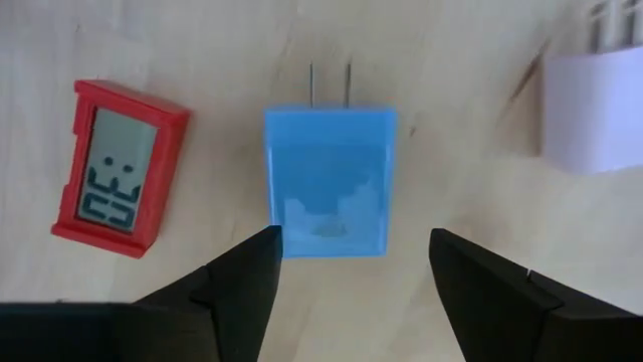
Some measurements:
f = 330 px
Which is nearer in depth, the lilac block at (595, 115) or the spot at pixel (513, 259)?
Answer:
The lilac block at (595, 115) is closest.
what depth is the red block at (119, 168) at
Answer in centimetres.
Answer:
It's 12.3 centimetres away.
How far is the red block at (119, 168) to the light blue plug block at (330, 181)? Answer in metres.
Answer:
About 0.081 metres, straight-line.
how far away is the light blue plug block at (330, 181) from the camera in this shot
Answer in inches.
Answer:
4.4 inches from the camera.
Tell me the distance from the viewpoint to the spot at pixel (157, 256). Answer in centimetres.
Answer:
Looks like 14.9 centimetres.
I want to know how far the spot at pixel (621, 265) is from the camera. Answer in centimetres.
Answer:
Maybe 17.1 centimetres.
